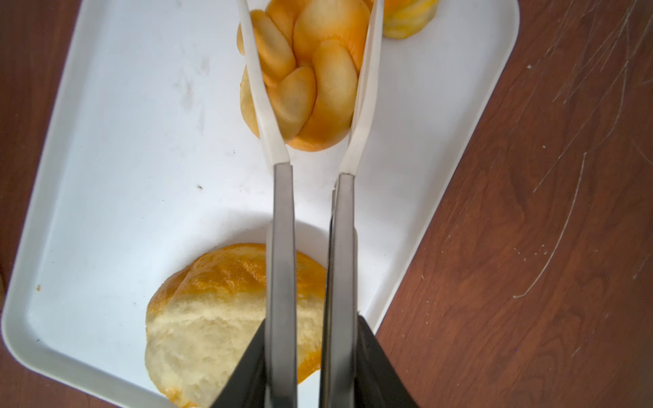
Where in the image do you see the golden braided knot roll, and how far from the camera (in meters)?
[306, 77], 0.116 meters

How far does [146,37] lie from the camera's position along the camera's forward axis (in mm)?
154

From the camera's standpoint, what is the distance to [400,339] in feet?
0.617

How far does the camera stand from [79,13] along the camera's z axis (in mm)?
151

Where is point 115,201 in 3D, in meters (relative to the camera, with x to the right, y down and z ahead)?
(-0.148, 0.001, 0.169)

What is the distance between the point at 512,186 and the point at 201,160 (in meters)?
0.229

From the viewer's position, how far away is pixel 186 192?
0.551 ft

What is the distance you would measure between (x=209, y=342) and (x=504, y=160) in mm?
224

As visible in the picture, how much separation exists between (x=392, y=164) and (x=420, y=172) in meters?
0.021

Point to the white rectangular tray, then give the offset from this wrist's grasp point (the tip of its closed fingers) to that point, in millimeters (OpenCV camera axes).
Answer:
(123, 135), offset (-137, -94, 67)

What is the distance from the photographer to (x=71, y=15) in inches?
6.07

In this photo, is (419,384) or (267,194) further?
(419,384)

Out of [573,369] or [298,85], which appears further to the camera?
[573,369]

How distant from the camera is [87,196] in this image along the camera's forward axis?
169mm

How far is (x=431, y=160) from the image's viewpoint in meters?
0.165

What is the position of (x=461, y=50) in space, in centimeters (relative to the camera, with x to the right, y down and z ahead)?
(9.9, -9.4, 15.5)

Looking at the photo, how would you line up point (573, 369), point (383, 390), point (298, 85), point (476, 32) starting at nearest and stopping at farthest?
point (383, 390)
point (298, 85)
point (476, 32)
point (573, 369)

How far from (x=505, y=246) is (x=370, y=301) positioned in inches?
4.41

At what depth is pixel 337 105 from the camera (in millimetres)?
116
